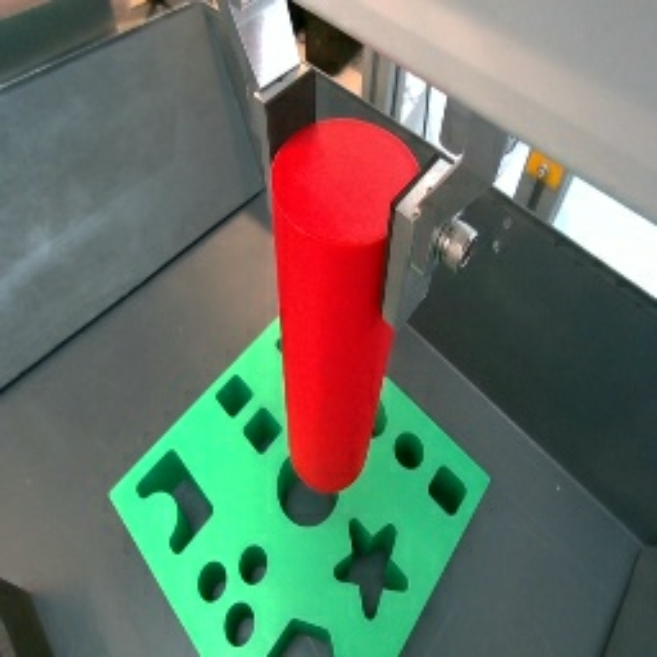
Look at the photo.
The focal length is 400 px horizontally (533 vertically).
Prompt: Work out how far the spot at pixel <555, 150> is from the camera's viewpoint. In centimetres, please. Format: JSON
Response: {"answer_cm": 6.7}

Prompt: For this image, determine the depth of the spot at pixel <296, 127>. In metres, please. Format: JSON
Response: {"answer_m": 0.143}

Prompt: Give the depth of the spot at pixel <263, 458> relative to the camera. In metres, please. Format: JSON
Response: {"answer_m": 0.351}

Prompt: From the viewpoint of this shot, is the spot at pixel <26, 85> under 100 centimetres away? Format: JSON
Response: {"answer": true}

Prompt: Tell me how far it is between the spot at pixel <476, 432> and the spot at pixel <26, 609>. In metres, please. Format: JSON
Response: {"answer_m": 0.424}

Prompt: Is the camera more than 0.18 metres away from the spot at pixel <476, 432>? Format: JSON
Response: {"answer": true}

